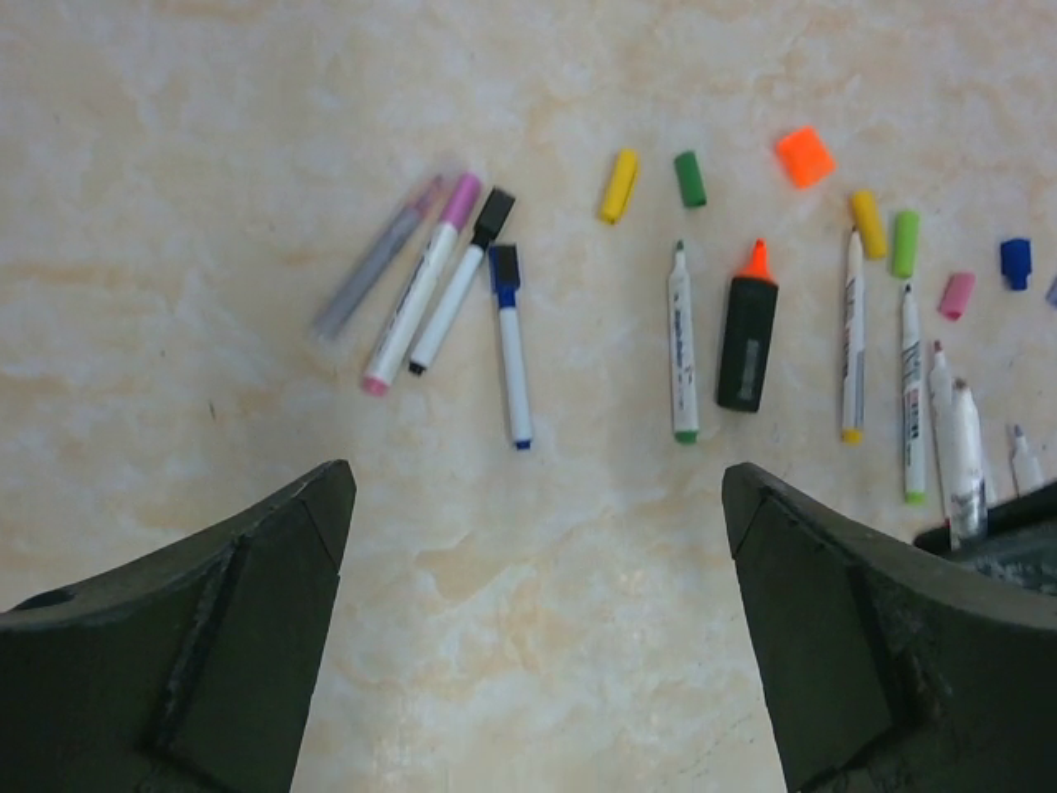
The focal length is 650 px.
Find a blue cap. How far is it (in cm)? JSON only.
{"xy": [1014, 248], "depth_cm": 41.4}
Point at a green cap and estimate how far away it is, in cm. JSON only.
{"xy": [691, 189], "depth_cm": 36.1}
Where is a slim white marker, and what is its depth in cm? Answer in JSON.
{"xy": [681, 313], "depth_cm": 34.7}
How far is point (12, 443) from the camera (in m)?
0.271
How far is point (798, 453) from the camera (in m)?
0.364
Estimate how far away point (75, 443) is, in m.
0.276
